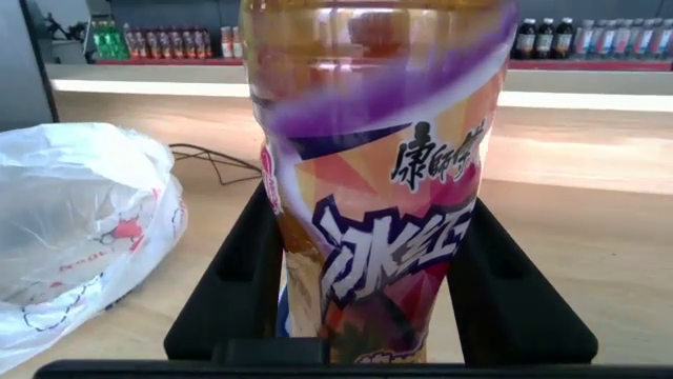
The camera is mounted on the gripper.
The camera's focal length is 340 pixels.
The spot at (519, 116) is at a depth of 48.7 cm.
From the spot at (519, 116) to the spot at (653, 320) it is 28.3 cm.
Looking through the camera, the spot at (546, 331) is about 6.6 cm away.
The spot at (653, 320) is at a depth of 32.4 cm.
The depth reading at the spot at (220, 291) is 7.5 cm.
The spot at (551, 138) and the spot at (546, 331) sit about 51.5 cm from each other.
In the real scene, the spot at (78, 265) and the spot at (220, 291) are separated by 45.7 cm, point to point.
